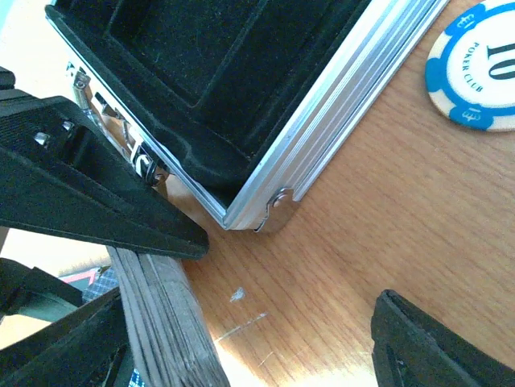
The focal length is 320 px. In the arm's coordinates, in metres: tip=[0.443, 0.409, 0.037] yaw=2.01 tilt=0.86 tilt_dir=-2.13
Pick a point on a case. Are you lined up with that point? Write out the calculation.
Case: at (240, 94)
Spot straight below the gripper: (296, 292)
Error right in the image ≈ -0.014 m
Error up in the image ≈ 0.075 m
Image right, in the arm's axes = (cos(yaw), sin(yaw)) = (cos(2.01), sin(2.01)) = (-0.425, 0.905)
Image up, in the arm's axes = (-sin(yaw), cos(yaw)) = (-0.905, -0.425)
Move = error right × image right + error up × image up = -0.014 × (-0.425, 0.905) + 0.075 × (-0.905, -0.425) = (-0.062, -0.045) m
New position = tip + move = (0.443, 0.409) + (-0.062, -0.045) = (0.381, 0.364) m
Length of the move = √((-0.062)² + (-0.045)²) = 0.077 m
Lined up (within 0.02 m)? 0.077 ≥ 0.02, so no
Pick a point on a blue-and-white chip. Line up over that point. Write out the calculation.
Blue-and-white chip: at (471, 60)
Spot straight below the gripper: (296, 292)
Error right in the image ≈ 0.062 m
Error up in the image ≈ 0.068 m
Image right, in the arm's axes = (cos(yaw), sin(yaw)) = (cos(2.01), sin(2.01)) = (-0.425, 0.905)
Image up, in the arm's axes = (-sin(yaw), cos(yaw)) = (-0.905, -0.425)
Move = error right × image right + error up × image up = 0.062 × (-0.425, 0.905) + 0.068 × (-0.905, -0.425) = (-0.088, 0.027) m
New position = tip + move = (0.443, 0.409) + (-0.088, 0.027) = (0.355, 0.436) m
Length of the move = √((-0.088)² + 0.027²) = 0.092 m
Lined up before the move (within 0.02 m)? 0.092 ≥ 0.02, so no
